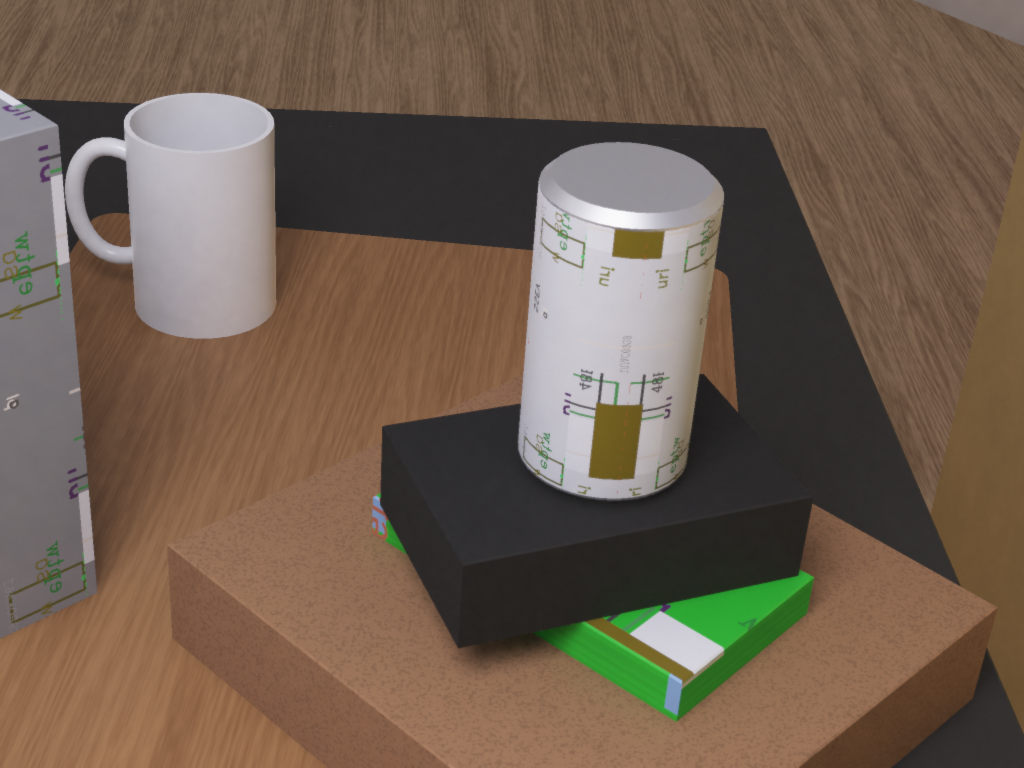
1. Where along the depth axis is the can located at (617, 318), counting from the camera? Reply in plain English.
The can located at (617, 318) sits 60.1 centimeters from the camera.
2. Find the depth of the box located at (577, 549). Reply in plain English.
Looking through the camera, the box located at (577, 549) is about 62.9 centimeters away.
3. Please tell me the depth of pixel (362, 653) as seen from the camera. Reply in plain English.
The image puts pixel (362, 653) at a depth of 65.8 centimeters.
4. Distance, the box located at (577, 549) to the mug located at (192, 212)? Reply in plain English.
As the crow flies, the box located at (577, 549) to the mug located at (192, 212) is 36.9 centimeters.
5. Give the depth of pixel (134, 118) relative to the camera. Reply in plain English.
From the viewpoint of this photo, pixel (134, 118) is 92.6 centimeters away.
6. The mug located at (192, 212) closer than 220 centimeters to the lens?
Yes
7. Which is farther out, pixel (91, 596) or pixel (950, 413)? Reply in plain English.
For pixel (91, 596) versus pixel (950, 413), the deeper object is pixel (950, 413).
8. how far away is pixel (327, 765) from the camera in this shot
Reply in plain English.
The estimated depth of pixel (327, 765) from the camera is 67.5 centimeters.
